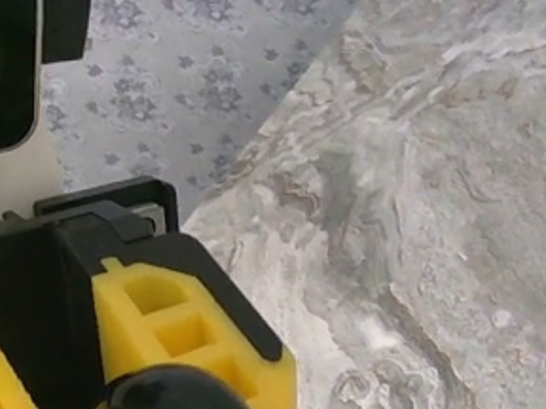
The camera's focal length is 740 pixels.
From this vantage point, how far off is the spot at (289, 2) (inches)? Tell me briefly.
Relative to the camera, the spot at (289, 2) sits at a depth of 29.2 in.

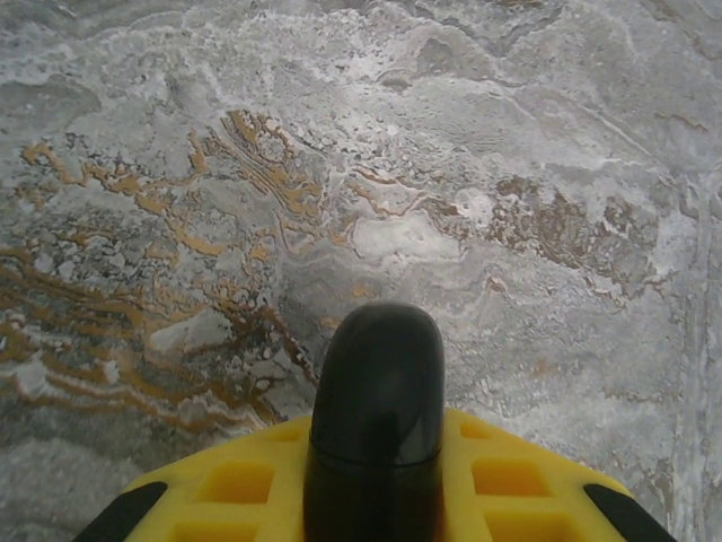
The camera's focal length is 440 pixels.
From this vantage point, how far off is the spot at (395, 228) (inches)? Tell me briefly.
Relative to the camera, the spot at (395, 228) sits at a depth of 5.2 in.

